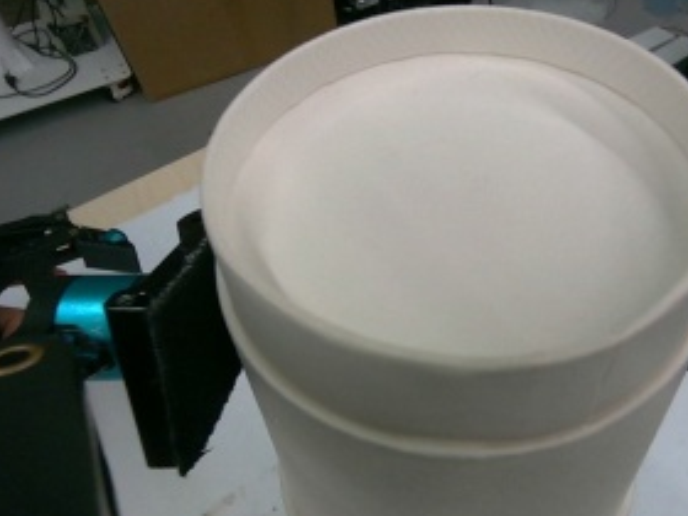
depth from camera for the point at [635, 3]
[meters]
roughly 2.032 m
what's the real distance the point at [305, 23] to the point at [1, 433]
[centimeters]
roughly 224.8 cm
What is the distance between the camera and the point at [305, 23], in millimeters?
roughly 2102 mm
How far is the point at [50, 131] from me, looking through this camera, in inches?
roughly 79.5 in
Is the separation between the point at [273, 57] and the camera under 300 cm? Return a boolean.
true
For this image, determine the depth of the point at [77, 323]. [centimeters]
roughly 8.4 cm
